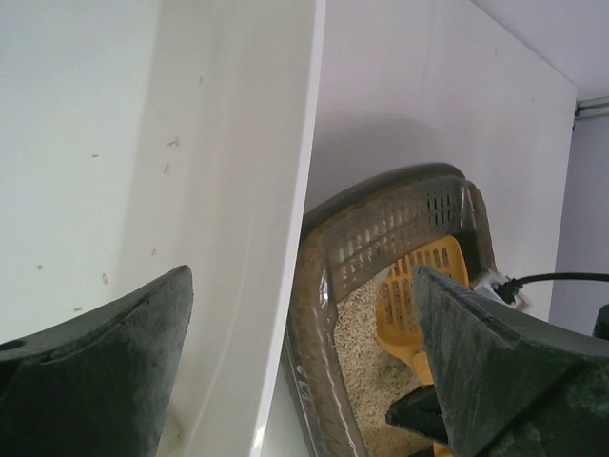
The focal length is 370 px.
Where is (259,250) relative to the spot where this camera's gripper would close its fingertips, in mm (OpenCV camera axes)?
(-31, -4, 107)

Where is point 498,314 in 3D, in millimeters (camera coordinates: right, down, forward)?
(48, 22, 93)

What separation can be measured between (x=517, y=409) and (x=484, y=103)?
0.520m

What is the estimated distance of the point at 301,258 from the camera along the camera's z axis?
0.265 meters

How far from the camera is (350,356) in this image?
36.6cm

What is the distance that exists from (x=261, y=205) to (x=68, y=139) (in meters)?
0.131

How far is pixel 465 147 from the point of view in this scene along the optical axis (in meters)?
0.487

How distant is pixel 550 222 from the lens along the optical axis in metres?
0.650

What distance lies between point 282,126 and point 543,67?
0.562 m

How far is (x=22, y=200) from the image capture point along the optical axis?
0.225m

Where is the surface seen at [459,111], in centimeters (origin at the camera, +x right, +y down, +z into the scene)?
(19.5, -15.1, 47.4)

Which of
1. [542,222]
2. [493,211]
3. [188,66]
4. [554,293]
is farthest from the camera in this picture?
[554,293]

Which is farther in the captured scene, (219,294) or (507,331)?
(219,294)

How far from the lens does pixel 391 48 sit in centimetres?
39.8

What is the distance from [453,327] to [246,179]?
206 mm

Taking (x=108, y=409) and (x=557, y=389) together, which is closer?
(x=557, y=389)

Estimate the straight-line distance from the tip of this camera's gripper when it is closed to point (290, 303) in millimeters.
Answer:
111

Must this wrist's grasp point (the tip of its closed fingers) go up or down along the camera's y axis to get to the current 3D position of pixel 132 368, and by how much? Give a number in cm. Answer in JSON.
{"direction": "down", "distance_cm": 1.9}

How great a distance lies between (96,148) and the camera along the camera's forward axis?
0.246 meters

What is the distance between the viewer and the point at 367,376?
0.383 m

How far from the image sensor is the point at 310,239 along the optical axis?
0.272 m

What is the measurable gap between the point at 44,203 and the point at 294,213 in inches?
6.23

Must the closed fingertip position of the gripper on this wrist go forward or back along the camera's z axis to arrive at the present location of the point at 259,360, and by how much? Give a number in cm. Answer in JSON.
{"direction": "forward", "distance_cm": 8.9}

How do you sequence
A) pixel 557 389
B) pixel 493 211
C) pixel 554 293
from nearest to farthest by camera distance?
pixel 557 389, pixel 493 211, pixel 554 293

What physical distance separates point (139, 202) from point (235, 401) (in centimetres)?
15.4

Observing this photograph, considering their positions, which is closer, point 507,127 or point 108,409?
point 108,409

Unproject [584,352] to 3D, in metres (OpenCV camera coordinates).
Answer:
(0.047, 0.021, 0.063)
